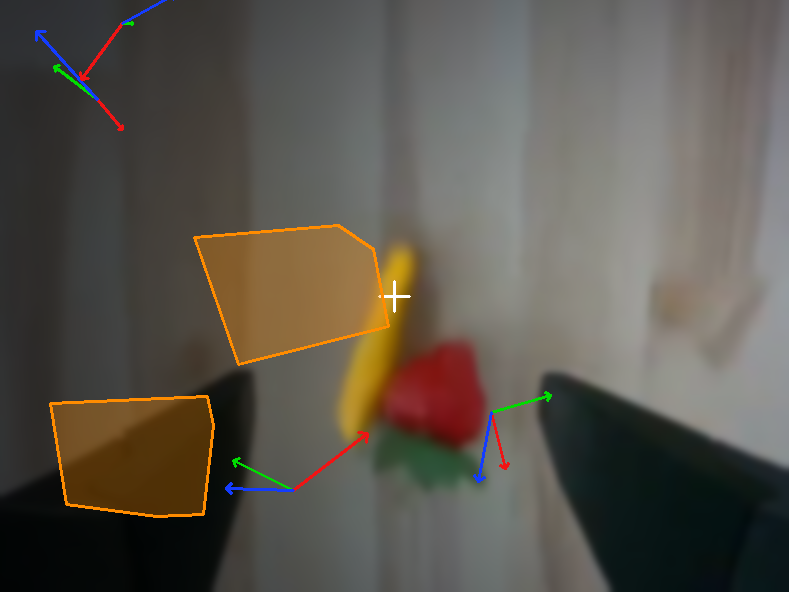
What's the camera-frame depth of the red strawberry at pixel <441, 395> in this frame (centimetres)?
Around 16.4 cm.

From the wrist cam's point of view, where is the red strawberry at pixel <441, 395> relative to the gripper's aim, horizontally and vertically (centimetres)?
Right 1.7 cm, down 2.8 cm.

